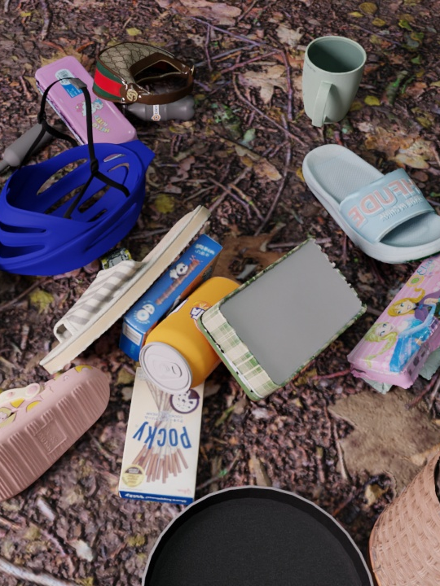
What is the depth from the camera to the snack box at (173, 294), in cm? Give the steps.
Edges: (214, 240), (120, 349)
True size parallel to the image plane: about 17.1 cm
Apparent size = sqrt((214 - 120)^2 + (349 - 240)^2) = 144 px
Focal length: about 750 px
Depth = focal length * true size / apparent size = 750 * 17.1 / 144 = 89.1 cm
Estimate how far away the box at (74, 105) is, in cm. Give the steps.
Edges: (49, 63), (114, 143)
True size parallel to the image plane: about 15.3 cm
Apparent size = sqrt((114 - 49)^2 + (143 - 63)^2) = 103 px
Depth = focal length * true size / apparent size = 750 * 15.3 / 103 = 111.4 cm
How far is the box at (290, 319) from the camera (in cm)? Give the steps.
Edges: (223, 364), (343, 275)
True size parallel to the image plane: about 16.7 cm
Apparent size = sqrt((343 - 223)^2 + (364 - 275)^2) = 149 px
Depth = focal length * true size / apparent size = 750 * 16.7 / 149 = 84.1 cm
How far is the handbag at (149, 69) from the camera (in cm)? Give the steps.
Edges: (95, 71), (193, 82)
True size parallel to the image plane: about 14.7 cm
Apparent size = sqrt((193 - 95)^2 + (82 - 71)^2) = 99 px
Depth = focal length * true size / apparent size = 750 * 14.7 / 99 = 111.4 cm
